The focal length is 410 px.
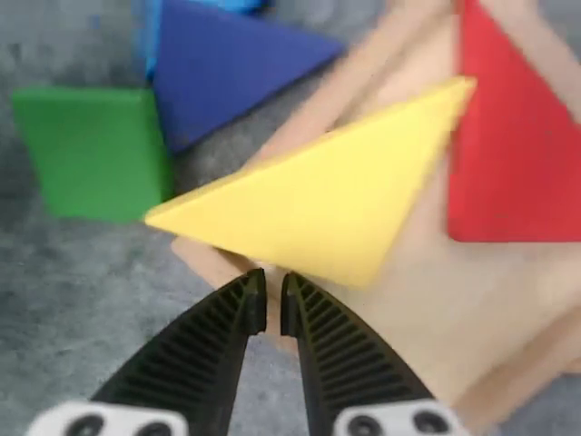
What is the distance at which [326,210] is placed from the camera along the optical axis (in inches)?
4.71

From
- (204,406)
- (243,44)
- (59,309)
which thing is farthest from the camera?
(59,309)

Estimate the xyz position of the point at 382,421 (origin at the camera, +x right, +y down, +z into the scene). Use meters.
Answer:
(0.015, 0.036, 0.072)

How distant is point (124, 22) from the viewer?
0.12 meters

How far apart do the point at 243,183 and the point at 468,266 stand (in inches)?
3.11

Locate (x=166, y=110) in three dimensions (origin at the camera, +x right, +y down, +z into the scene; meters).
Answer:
(-0.037, -0.030, 0.113)

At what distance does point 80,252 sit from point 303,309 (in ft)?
0.24

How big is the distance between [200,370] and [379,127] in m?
0.08

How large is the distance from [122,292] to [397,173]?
0.311ft

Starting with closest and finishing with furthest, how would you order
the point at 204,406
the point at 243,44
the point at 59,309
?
the point at 204,406 → the point at 243,44 → the point at 59,309

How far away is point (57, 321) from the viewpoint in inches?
5.28

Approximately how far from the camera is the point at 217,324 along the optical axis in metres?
0.10

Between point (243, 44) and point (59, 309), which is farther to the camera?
point (59, 309)

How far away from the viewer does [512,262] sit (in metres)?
0.14

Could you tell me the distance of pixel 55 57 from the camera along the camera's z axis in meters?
0.12

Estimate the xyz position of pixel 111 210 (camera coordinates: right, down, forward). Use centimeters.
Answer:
(-5.3, -0.2, 11.6)

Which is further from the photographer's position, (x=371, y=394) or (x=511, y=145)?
(x=511, y=145)

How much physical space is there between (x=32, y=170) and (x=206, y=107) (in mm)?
58

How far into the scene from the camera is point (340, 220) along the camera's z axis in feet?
0.40

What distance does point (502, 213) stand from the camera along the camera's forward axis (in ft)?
0.40

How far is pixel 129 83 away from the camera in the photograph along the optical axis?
0.12 meters

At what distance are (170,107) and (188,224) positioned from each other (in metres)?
0.03

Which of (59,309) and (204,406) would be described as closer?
(204,406)
